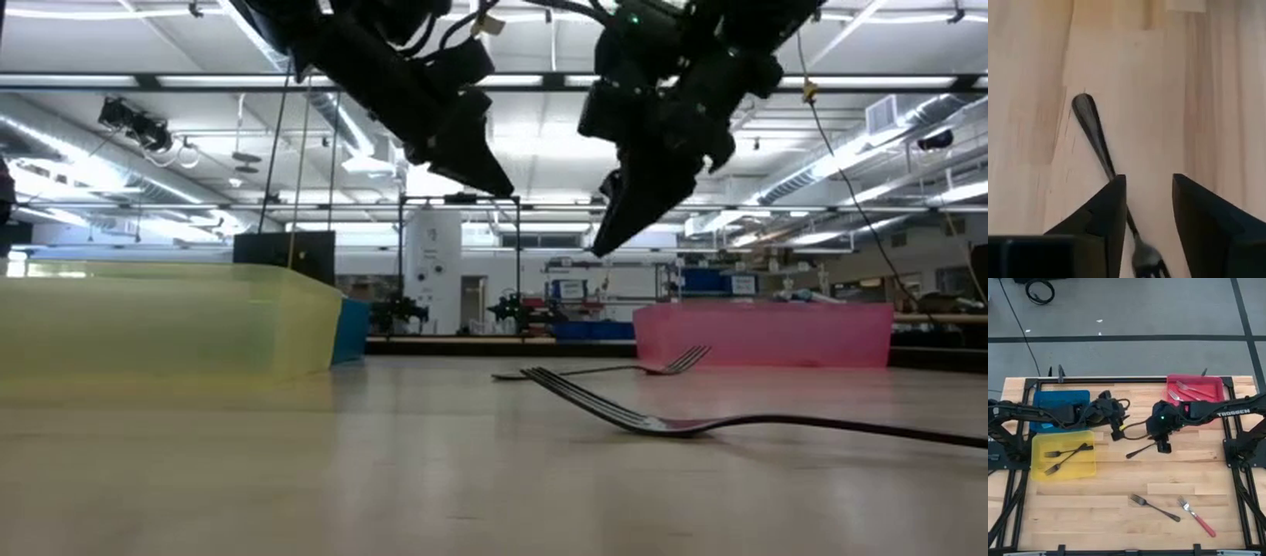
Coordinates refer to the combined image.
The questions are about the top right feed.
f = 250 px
Prompt: What lateral correction lines the TCP up with the stem seen at (1101,151)? Reply in plain English.
Response: About 1.4 inches to the left.

Prompt: Forward distance along the approach axis, fingertips to the stem seen at (1101,151)? Reply in plain English.
Response: 3.9 inches.

